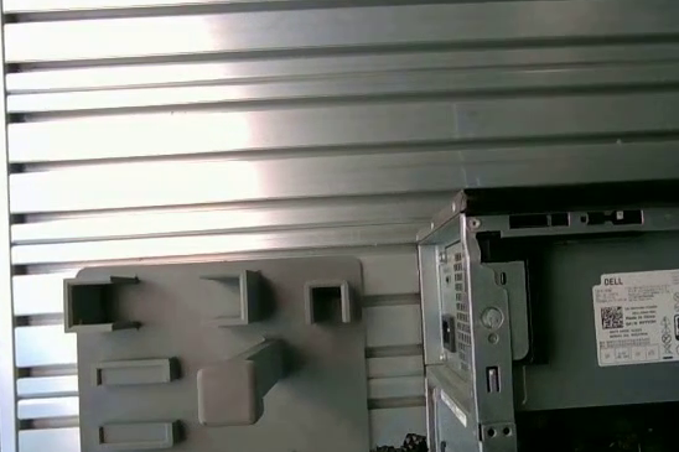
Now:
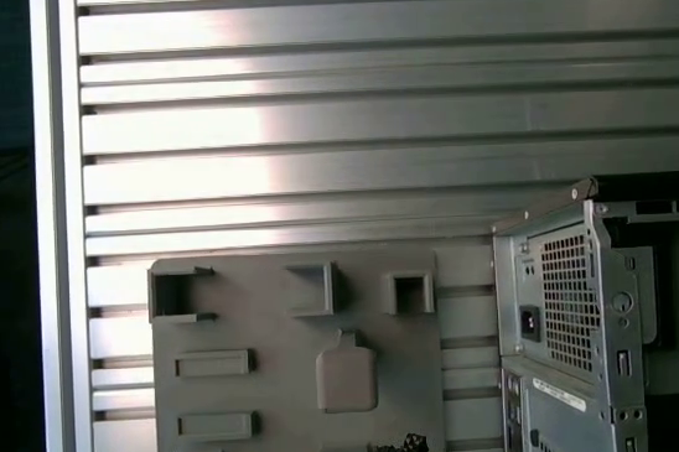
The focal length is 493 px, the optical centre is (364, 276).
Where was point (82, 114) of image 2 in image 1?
[8, 122]
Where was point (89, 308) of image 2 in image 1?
[15, 317]
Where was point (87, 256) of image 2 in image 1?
[13, 265]
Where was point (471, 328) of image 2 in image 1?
[399, 337]
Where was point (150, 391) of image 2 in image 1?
[75, 400]
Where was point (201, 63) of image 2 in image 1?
[129, 71]
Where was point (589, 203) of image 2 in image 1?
[462, 217]
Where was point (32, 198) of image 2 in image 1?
hidden
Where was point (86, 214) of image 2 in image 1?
[12, 223]
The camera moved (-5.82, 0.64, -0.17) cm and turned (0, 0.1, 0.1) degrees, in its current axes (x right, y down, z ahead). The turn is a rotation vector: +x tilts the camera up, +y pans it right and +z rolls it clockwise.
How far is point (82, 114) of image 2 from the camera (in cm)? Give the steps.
Match in image 1: (8, 122)
Lens distortion: small
Corrected for the turn = (8, 122) rotated by (0, -0.1, -0.1) degrees = (6, 122)
Parallax in x = 6 − 82 = -76 px
Pixels from centre = 6 − 364 = -358 px
Depth = (focal length × move right − pixels from centre × move ahead) / parallax = (493 × (-5.82) − (-358) × (-0.17)) / (-76) = (-2869.26 − 60.86) / (-76) = -2930.12 / (-76) = 38.6 cm
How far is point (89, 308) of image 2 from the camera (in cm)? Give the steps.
Match in image 1: (15, 317)
Lens distortion: small
Corrected for the turn = (15, 317) rotated by (0, -0.1, -0.1) degrees = (14, 318)
Parallax in x = 14 − 89 = -75 px
Pixels from centre = 14 − 364 = -350 px
Depth = (focal length × move right − pixels from centre × move ahead) / parallax = (493 × (-5.82) − (-350) × (-0.17)) / (-75) = (-2869.26 − 59.5) / (-75) = -2928.76 / (-75) = 39.1 cm
